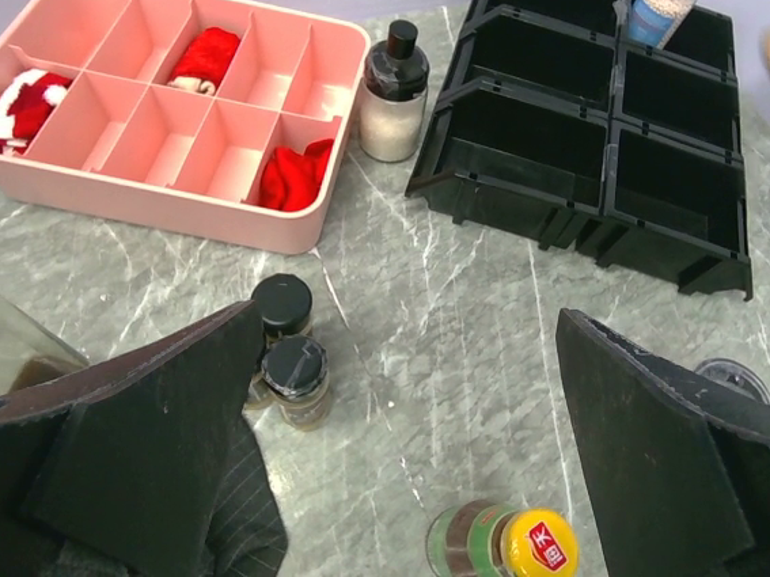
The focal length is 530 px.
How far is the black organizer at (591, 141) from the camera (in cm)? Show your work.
Physical span ≈ 31.8 cm
Opposite edges: (448, 72), (743, 164)
Span in the image = √((743 - 448)² + (164 - 72)²) = 309 px
Distance = focal length · physical span / span in the image = 530 · 31.8 / 309 = 54.5 cm
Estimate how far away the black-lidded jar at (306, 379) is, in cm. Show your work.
Physical span ≈ 3.6 cm
Opposite edges: (274, 396), (327, 368)
Span in the image = √((327 - 274)² + (396 - 368)²) = 60 px
Distance = focal length · physical span / span in the image = 530 · 3.6 / 60 = 31.8 cm
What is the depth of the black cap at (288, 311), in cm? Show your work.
Physical span ≈ 4.3 cm
Opposite edges: (273, 275), (297, 332)
Span in the image = √((297 - 273)² + (332 - 275)²) = 62 px
Distance = focal length · physical span / span in the image = 530 · 4.3 / 62 = 36.8 cm
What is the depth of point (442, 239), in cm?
52.1
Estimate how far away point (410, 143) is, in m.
0.54
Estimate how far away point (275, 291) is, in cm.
35.8
